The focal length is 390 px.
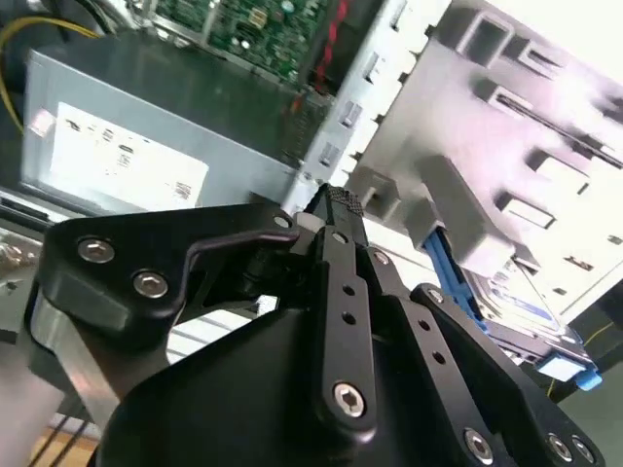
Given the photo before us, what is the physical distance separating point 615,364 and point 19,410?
6.882 feet

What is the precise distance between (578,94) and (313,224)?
32.0 cm

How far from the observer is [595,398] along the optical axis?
1667 millimetres

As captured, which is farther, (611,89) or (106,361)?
(611,89)

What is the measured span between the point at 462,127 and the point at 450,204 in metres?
0.087

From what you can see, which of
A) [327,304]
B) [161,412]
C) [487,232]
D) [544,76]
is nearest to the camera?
[161,412]

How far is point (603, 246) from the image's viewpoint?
0.415 metres

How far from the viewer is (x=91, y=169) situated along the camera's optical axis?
8.30 inches

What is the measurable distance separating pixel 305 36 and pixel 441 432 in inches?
11.74

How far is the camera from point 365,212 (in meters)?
0.350

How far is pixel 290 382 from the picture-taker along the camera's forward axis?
0.071 m

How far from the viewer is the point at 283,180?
0.689 ft

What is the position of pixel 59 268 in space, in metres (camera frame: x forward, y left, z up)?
(0.066, 0.043, -0.006)

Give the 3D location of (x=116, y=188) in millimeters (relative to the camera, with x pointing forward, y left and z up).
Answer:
(217, 109, 25)

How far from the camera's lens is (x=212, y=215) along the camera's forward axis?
0.099 m

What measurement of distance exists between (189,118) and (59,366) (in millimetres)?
150

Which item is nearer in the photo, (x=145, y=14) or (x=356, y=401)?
(x=356, y=401)

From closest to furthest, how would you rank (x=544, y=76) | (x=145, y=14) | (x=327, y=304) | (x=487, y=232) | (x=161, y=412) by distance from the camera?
(x=161, y=412), (x=327, y=304), (x=487, y=232), (x=145, y=14), (x=544, y=76)

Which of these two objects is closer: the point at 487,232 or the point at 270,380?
the point at 270,380

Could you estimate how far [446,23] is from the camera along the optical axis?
301 millimetres

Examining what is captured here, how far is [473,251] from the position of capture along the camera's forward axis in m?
0.246

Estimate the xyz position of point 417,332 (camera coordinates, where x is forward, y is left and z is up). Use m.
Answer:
(0.089, -0.025, -0.023)

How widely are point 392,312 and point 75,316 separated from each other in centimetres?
7.0
